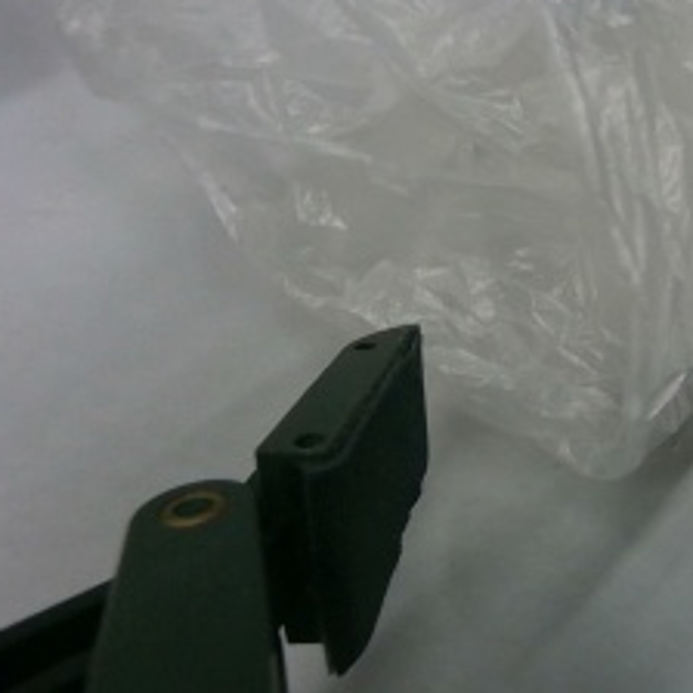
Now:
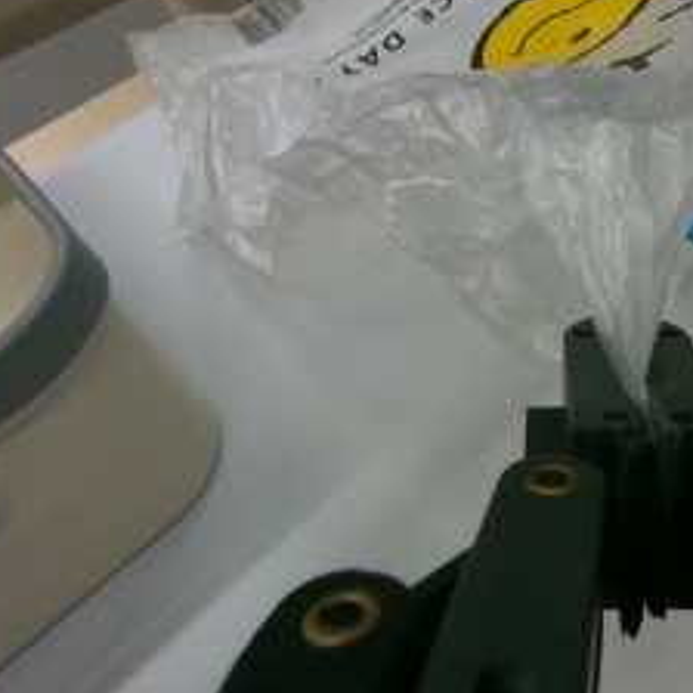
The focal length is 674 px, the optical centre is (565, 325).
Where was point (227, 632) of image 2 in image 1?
out of view
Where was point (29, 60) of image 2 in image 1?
out of view
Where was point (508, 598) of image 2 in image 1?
on the gripper
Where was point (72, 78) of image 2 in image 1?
out of view
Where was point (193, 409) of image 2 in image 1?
out of view
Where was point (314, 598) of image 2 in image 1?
on the gripper
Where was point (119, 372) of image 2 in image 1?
out of view
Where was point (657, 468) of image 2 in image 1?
on the gripper
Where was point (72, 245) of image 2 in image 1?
out of view
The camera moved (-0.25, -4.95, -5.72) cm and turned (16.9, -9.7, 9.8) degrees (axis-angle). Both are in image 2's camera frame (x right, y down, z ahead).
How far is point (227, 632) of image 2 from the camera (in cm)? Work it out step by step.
Same point in image 1: out of view, so can't triangulate
Depth by eye ≈ 19.0 cm
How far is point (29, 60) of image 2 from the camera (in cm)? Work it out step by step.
Same point in image 1: out of view, so can't triangulate
Depth by eye ≈ 203.3 cm
